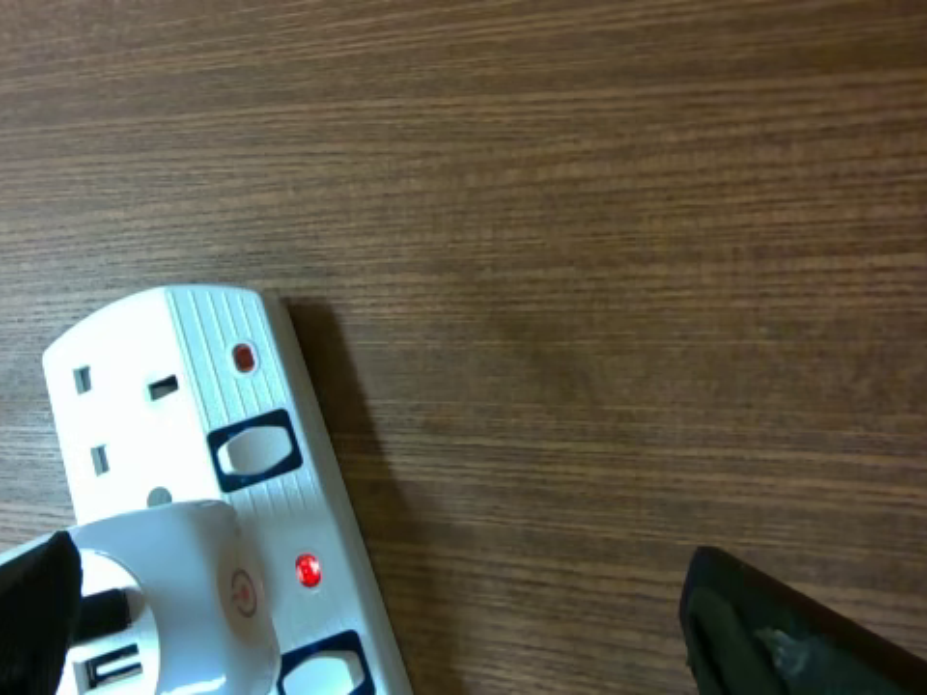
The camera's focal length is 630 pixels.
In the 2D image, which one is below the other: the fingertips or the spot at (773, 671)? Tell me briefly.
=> In the 2D image, the spot at (773, 671) is below the fingertips.
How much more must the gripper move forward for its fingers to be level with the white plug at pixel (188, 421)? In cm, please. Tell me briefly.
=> The white plug at pixel (188, 421): 6.1 centimetres.
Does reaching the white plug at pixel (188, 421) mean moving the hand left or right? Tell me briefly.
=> It's left for the white plug at pixel (188, 421).
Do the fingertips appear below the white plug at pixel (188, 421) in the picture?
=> Yes.
